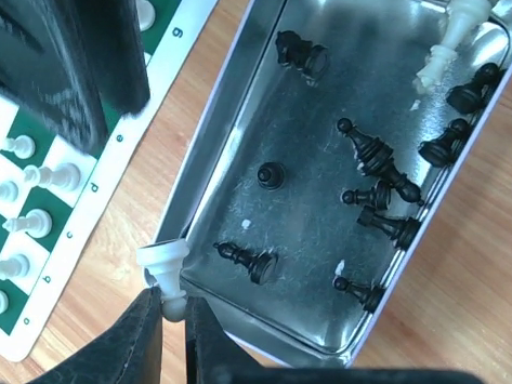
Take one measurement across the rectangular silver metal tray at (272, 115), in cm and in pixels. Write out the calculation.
True span ~ 12.8 cm
Edges: (220, 74), (443, 194)
Apparent span = sqrt((443 - 220)**2 + (194 - 74)**2) = 253 px
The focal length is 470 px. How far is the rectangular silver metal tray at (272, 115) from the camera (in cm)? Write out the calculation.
Distance = focal length * true span / apparent span = 470 * 12.8 / 253 = 23.8 cm
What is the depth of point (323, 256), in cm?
26.1
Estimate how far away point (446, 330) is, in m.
0.244
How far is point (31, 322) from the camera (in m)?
0.336
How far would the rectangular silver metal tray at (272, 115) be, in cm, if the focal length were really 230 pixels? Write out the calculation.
Distance = focal length * true span / apparent span = 230 * 12.8 / 253 = 11.6 cm
